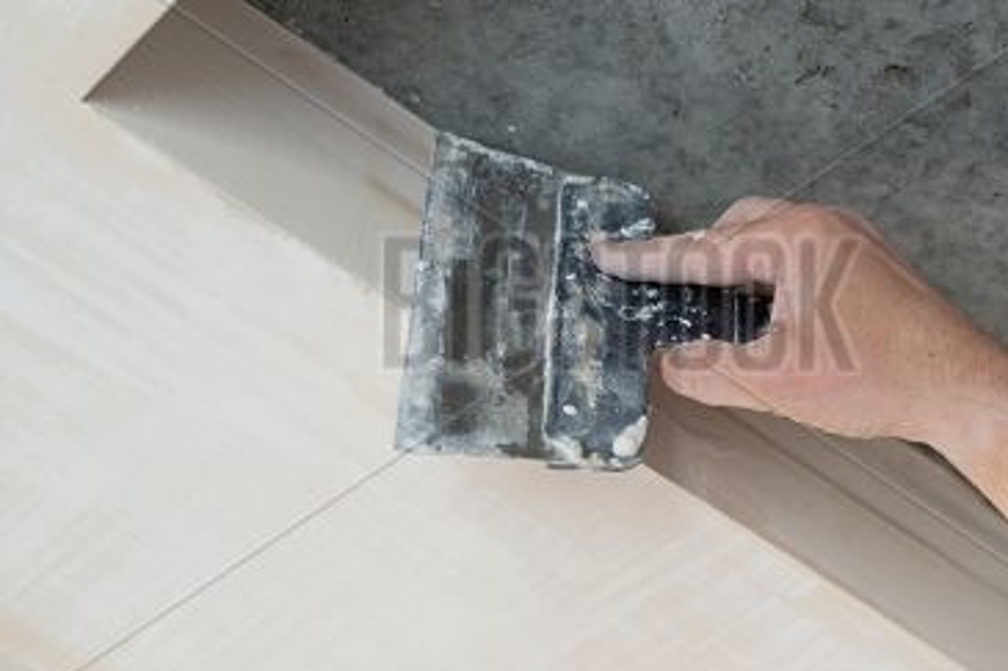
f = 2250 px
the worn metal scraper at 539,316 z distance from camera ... 90.0 cm
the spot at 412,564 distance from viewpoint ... 87.9 cm
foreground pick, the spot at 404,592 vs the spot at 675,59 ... the spot at 404,592
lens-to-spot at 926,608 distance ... 91.0 cm
